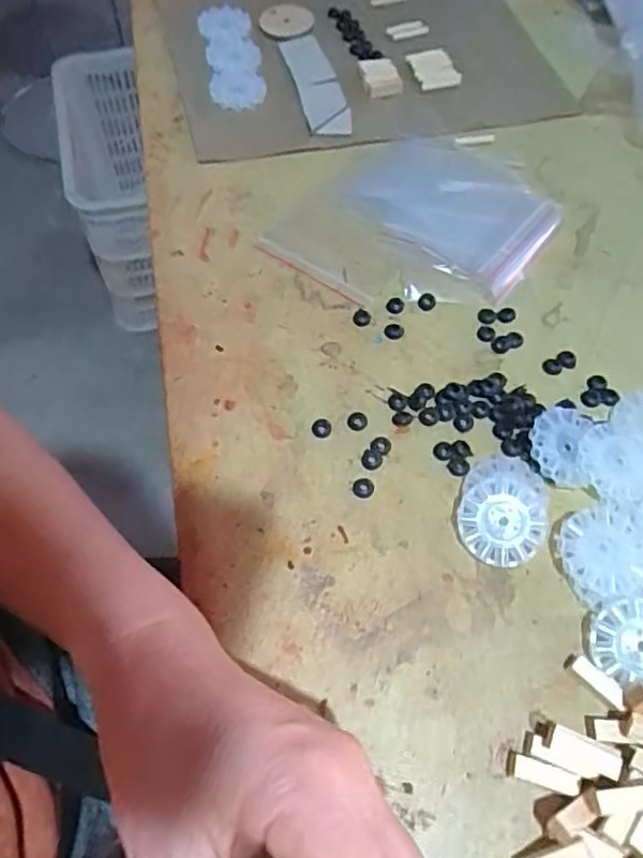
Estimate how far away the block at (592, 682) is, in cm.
26.1
